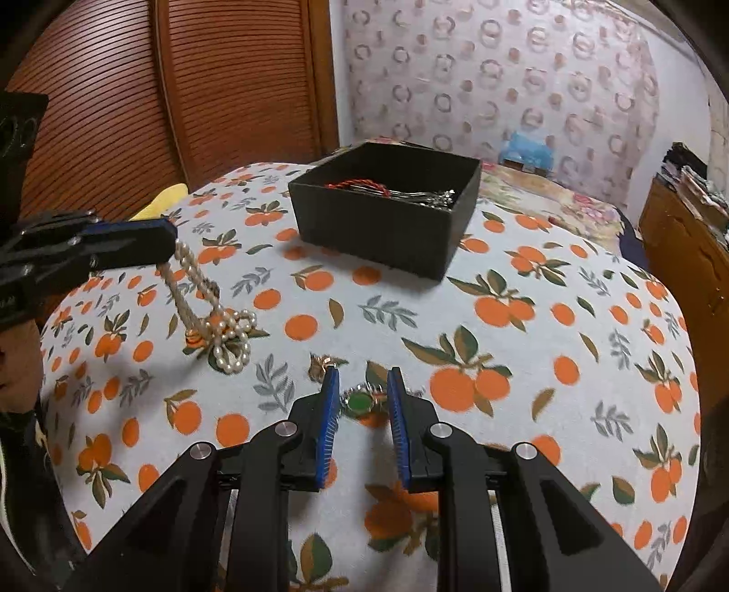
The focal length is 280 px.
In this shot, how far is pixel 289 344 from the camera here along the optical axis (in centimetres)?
16.6

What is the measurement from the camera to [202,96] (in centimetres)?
61.9

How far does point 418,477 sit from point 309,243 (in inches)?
8.22

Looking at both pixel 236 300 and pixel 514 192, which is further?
pixel 514 192

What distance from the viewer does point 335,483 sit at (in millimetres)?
110

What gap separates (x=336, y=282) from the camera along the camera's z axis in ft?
0.658

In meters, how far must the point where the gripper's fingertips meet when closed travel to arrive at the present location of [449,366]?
0.051

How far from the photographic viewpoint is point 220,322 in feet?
0.521

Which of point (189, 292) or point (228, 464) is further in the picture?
point (189, 292)

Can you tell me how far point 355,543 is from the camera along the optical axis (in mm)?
90

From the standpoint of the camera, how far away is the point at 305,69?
919 millimetres

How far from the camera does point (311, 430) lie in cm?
8.1

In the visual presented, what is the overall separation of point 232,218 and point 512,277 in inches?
11.50

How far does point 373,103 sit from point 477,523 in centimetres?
238.3

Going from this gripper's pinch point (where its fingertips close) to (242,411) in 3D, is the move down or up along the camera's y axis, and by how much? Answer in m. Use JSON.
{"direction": "down", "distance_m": 0.020}

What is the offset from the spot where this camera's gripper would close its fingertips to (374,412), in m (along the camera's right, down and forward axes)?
(0.005, 0.016, 0.005)

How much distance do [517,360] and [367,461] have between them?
0.336 ft

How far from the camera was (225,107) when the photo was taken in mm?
723

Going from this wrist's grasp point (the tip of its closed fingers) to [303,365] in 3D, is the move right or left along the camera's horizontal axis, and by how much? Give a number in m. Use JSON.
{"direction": "left", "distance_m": 0.035}

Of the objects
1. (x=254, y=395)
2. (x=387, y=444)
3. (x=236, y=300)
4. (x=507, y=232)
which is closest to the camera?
(x=387, y=444)

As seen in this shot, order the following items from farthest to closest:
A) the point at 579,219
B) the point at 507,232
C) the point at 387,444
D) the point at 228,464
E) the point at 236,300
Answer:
the point at 579,219
the point at 507,232
the point at 236,300
the point at 387,444
the point at 228,464

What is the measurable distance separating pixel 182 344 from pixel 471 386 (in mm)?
190

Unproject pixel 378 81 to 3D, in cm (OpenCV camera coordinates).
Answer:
(11.6, -170.4, 161.3)

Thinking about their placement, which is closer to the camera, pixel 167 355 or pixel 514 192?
pixel 167 355

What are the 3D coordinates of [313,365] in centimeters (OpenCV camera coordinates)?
(-2.8, 3.3, 15.5)

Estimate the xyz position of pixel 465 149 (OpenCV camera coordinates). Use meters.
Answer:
(0.740, -1.141, 1.704)

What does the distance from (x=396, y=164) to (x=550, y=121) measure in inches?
74.17
